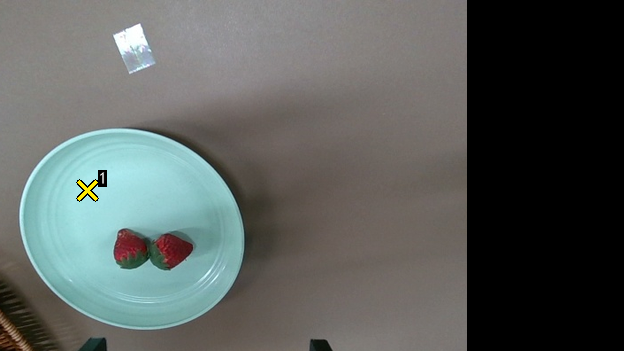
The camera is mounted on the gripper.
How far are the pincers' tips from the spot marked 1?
Close to 206mm.
